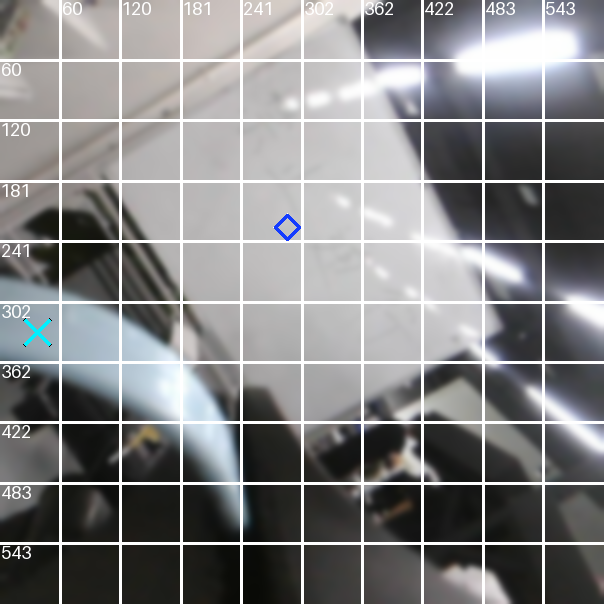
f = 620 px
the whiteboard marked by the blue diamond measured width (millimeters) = 870
